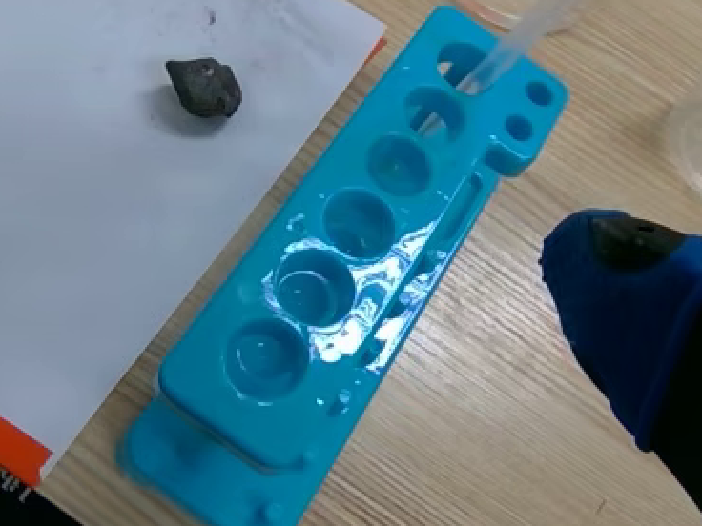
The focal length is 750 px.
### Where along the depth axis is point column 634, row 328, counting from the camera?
9.5 cm.

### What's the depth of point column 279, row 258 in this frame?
18.3 cm.

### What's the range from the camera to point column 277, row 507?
21.5 cm.

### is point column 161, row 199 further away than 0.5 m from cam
No.

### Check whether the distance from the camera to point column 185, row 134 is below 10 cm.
No.

